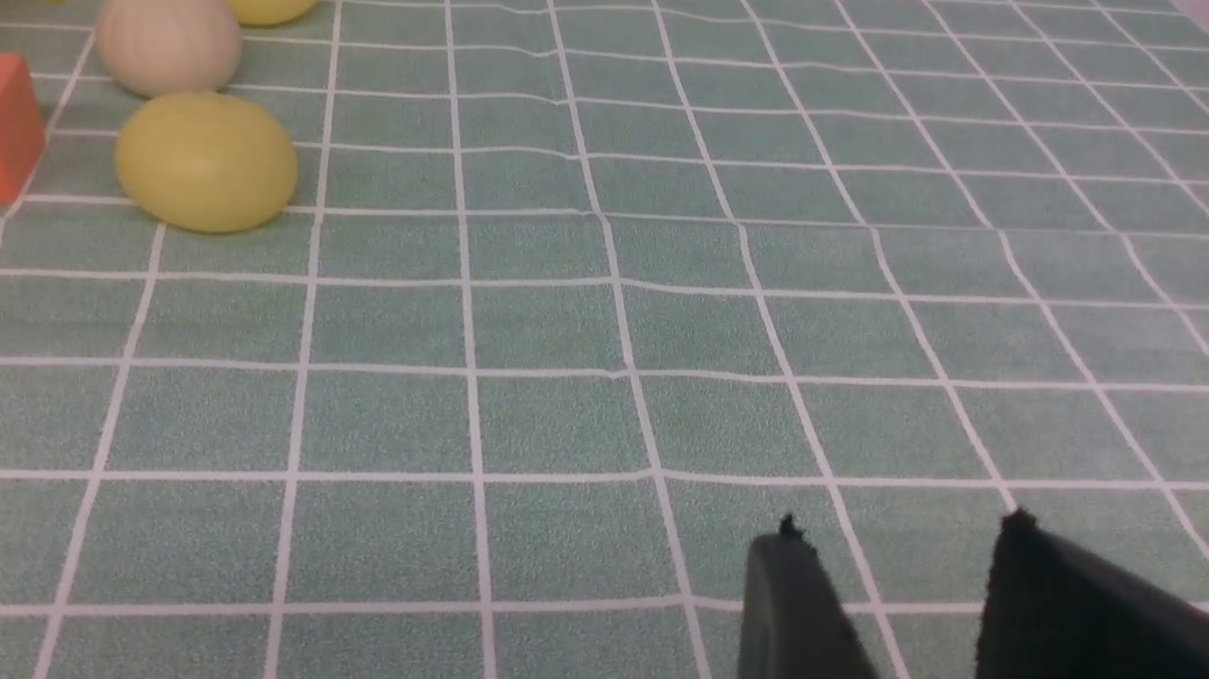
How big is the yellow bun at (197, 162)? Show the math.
Physical size ≈ 5.6 cm
Edges: (115, 162), (297, 162)
Apparent size = 297 - 115 = 182 px
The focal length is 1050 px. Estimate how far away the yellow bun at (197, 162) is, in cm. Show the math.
Depth = focal length * physical size / apparent size = 1050 * 5.6 / 182 = 32.3 cm
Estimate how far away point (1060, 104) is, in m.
0.445
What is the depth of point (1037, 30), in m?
0.495
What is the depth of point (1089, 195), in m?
0.396
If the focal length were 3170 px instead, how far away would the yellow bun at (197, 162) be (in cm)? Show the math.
Depth = focal length * physical size / apparent size = 3170 * 5.6 / 182 = 97.5 cm
